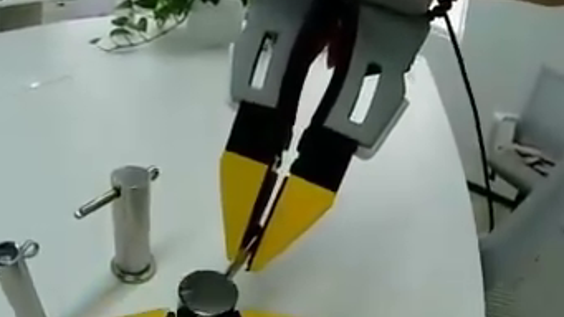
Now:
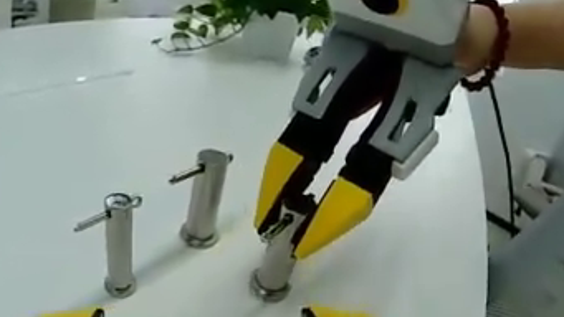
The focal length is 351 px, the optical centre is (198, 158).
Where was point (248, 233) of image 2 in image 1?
[197, 254]
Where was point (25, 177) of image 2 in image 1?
out of view
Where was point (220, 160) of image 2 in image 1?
[141, 180]
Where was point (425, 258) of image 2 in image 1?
[409, 257]
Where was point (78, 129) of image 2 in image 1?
[4, 149]
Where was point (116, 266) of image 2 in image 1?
out of view
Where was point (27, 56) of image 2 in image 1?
out of view
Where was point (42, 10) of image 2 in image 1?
out of view
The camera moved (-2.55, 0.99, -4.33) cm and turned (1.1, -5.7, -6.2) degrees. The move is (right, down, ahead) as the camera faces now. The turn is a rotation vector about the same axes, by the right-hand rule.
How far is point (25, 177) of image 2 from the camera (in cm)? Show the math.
Same point in image 1: out of view, so can't triangulate
Depth by eye ≈ 26.9 cm
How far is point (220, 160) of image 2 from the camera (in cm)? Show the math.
Same point in image 1: (141, 180)
Lens distortion: small
Without the rotation = (141, 180) rotated by (-1.1, 5.7, 6.2) degrees = (174, 182)
Shift in x = 174 - 220 = -46 px
Pixels from centre = 174 - 198 = -24 px
Depth = (focal length * move right - pixels from centre * move ahead) / shift = (351 * (-2.55) - (-24) * (-4.33)) / (-46) = (-895.05 - 103.92) / (-46) = -998.97 / (-46) = 21.7 cm
